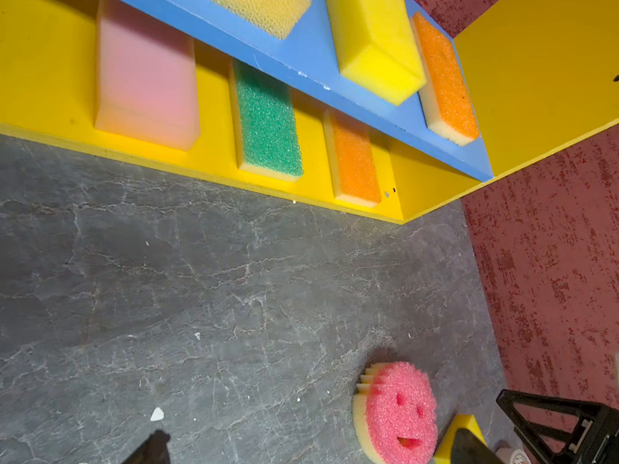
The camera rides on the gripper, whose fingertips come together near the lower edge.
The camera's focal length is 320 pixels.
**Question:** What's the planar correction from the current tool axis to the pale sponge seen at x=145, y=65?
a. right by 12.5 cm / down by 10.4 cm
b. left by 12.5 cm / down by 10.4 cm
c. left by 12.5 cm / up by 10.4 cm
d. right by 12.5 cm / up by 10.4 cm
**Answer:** c

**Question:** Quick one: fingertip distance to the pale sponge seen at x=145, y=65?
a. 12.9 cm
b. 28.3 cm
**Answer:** b

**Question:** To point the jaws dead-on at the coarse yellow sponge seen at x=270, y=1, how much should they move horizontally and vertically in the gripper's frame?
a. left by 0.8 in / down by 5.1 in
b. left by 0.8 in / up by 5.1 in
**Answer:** b

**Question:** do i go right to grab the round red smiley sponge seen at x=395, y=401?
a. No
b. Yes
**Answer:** b

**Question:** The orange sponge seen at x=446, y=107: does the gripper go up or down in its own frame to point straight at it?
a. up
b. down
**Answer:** a

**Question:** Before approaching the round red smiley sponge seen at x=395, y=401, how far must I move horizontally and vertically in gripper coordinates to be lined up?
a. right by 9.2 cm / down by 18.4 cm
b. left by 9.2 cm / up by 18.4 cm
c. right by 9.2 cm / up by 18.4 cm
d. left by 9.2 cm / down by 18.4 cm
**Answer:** a

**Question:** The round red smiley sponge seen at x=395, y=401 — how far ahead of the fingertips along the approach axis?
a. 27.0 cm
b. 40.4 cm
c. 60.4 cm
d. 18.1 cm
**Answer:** d

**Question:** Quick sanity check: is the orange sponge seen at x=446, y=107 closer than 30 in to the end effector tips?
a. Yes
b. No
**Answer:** a

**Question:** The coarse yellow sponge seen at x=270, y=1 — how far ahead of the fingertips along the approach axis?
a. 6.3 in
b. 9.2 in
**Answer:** a

